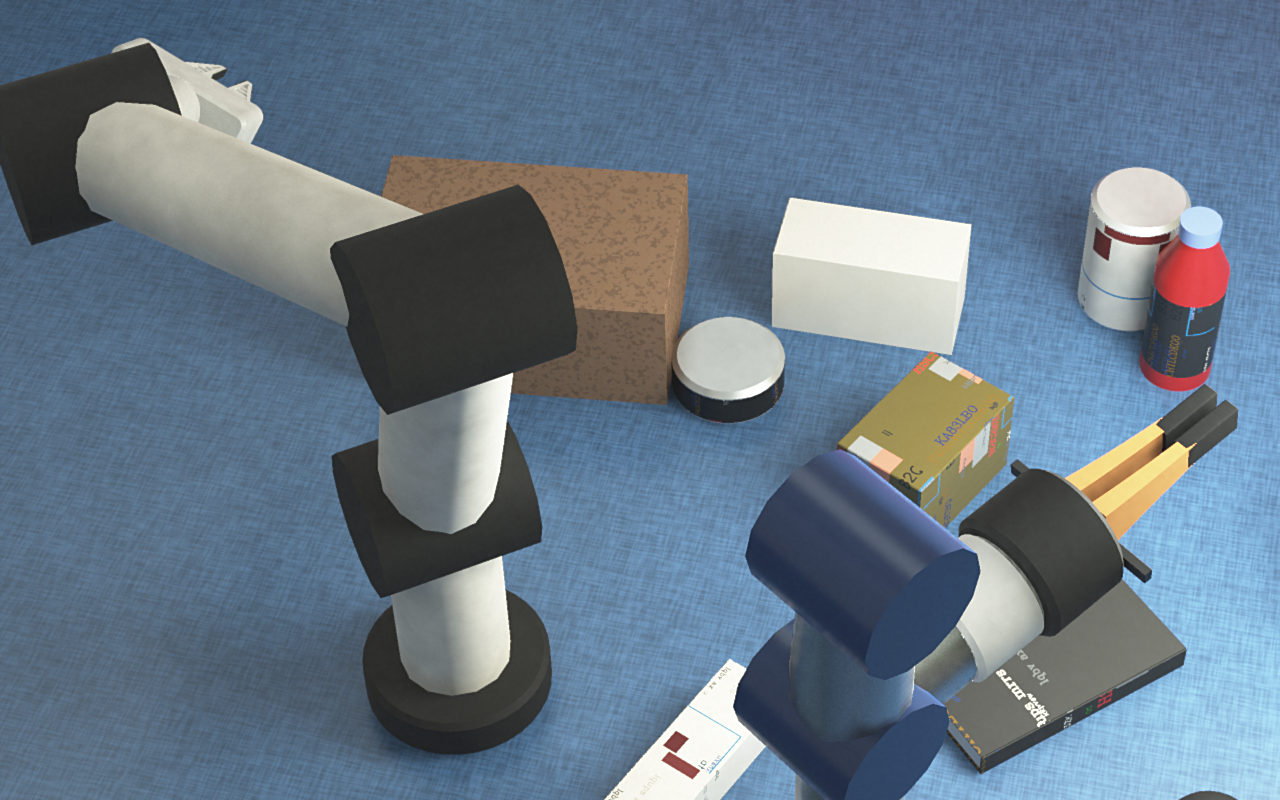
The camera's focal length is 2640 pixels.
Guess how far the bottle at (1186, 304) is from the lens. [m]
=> The camera is 1.92 meters from the bottle at (1186, 304).
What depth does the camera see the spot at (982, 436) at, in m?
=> That's 1.87 meters.
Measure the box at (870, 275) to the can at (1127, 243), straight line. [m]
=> That's roughly 0.19 meters.
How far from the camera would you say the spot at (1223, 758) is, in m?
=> Its depth is about 1.76 meters.
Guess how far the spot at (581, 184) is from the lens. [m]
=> That's 2.01 meters.
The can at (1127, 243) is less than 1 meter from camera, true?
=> No
